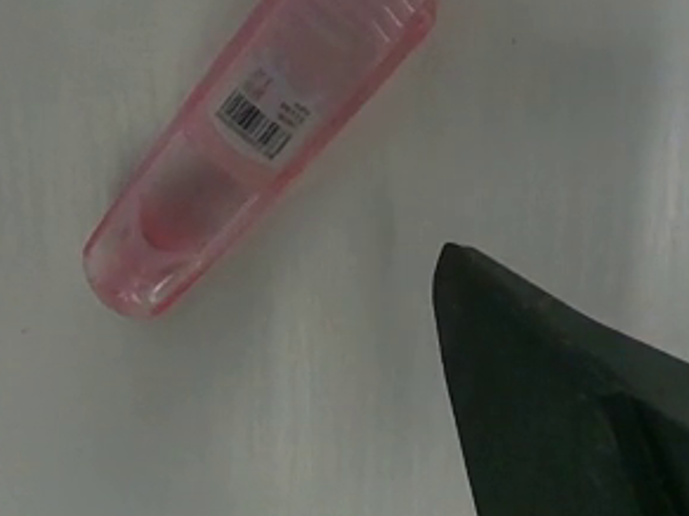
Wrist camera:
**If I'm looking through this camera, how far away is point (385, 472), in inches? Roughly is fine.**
7 in.

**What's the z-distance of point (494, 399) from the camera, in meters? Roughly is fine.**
0.13 m.

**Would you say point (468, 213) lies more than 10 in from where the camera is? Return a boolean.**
False

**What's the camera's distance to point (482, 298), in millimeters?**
129 mm.

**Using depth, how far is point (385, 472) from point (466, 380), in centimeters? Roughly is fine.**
6 cm.

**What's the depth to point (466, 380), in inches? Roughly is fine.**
5 in.

